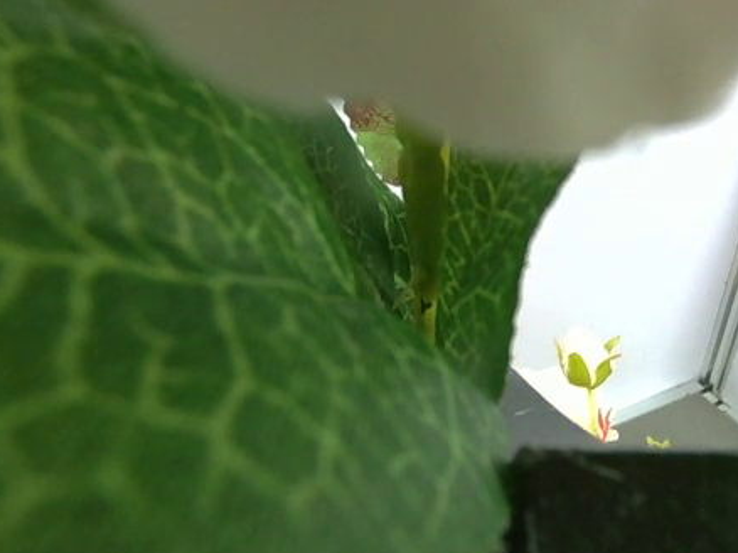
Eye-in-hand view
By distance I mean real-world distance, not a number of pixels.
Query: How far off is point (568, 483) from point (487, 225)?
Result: 62 mm.
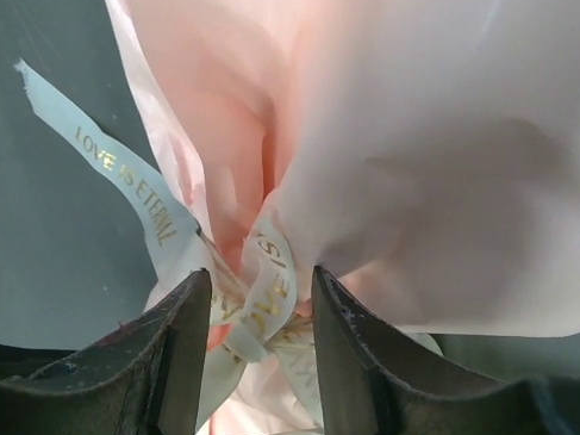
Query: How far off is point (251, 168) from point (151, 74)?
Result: 47 mm.
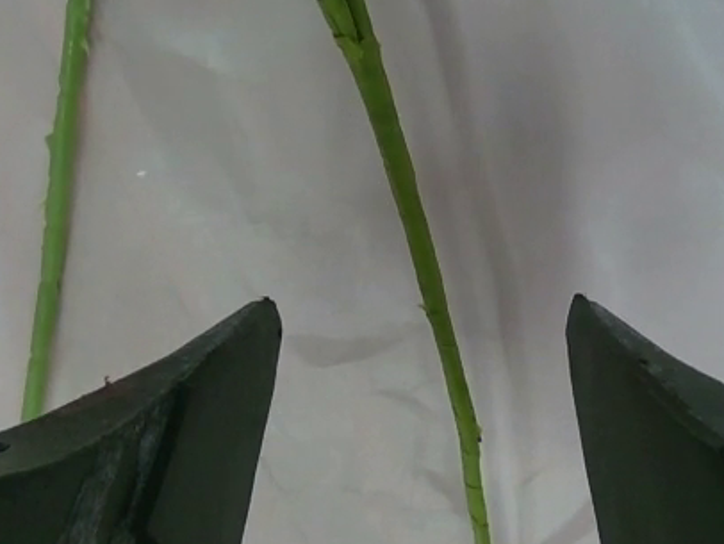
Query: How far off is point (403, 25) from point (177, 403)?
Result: 101 mm.
